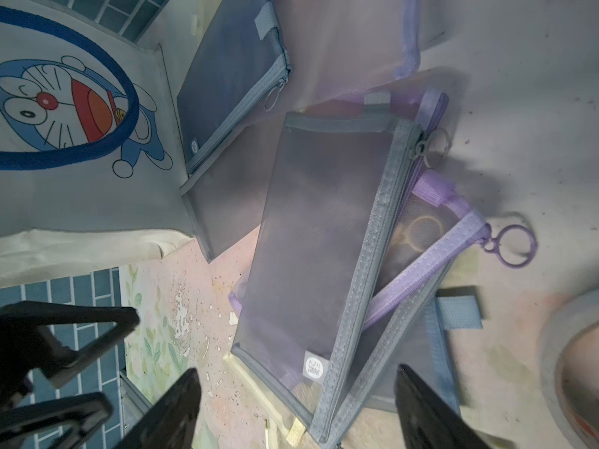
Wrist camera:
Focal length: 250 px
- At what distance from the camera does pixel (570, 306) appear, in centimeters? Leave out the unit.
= 13.8
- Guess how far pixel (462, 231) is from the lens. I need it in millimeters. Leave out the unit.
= 153
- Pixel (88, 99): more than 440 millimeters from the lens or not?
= No
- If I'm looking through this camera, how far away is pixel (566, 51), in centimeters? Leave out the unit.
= 14.4
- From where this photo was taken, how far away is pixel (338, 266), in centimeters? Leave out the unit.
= 19.0
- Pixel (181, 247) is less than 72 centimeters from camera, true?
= Yes
